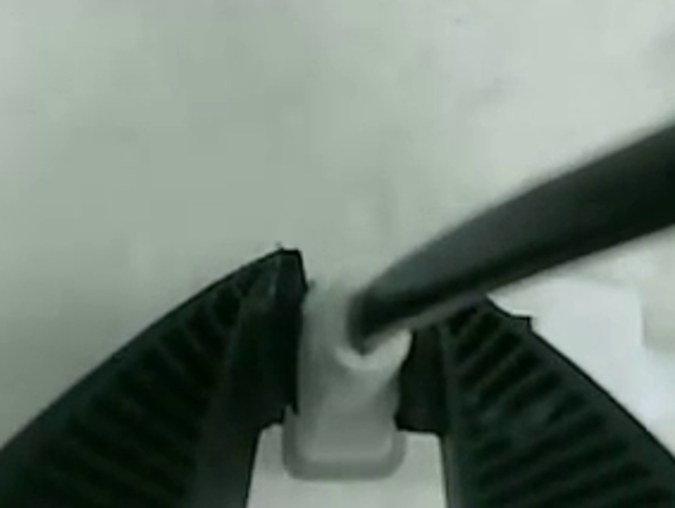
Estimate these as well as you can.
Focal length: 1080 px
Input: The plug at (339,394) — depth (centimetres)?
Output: About 12.7 cm.
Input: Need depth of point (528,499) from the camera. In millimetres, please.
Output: About 94 mm.
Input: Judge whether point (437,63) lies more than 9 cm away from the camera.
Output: Yes.
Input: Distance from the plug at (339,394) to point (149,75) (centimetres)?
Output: About 7.7 cm.
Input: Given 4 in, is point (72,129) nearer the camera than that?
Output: No.
